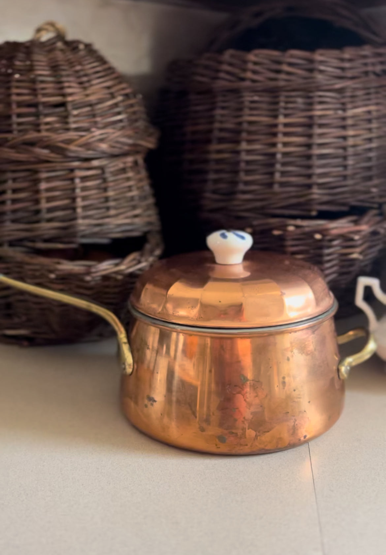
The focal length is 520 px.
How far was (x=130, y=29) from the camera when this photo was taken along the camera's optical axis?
0.83m

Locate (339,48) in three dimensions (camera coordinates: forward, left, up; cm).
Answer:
(76, -22, 34)

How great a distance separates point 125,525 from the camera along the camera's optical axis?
1.28 feet

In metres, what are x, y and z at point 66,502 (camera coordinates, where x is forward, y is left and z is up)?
(0.41, 0.10, -0.18)

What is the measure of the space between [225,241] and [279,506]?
238 millimetres

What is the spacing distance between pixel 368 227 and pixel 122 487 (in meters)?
0.44

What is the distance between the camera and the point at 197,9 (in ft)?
2.90

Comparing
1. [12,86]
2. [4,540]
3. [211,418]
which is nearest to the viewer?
[4,540]

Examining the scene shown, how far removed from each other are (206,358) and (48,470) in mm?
171

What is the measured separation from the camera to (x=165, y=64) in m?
0.86

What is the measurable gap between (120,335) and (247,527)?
21 centimetres

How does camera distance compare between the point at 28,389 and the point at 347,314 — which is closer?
the point at 28,389

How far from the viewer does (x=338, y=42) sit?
30.6 inches

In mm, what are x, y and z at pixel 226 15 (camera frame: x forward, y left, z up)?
(918, -60, 467)

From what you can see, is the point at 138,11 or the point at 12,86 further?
the point at 138,11

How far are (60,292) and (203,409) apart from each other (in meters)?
0.21

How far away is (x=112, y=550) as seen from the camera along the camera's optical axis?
37 cm

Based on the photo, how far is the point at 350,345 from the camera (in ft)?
2.27

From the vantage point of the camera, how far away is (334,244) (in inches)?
25.7

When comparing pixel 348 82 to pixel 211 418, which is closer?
pixel 211 418

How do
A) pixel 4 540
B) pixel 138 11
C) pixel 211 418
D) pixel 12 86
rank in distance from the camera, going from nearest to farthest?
pixel 4 540 → pixel 211 418 → pixel 12 86 → pixel 138 11

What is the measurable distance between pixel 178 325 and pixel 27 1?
0.58 meters

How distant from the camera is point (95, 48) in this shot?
2.61 feet
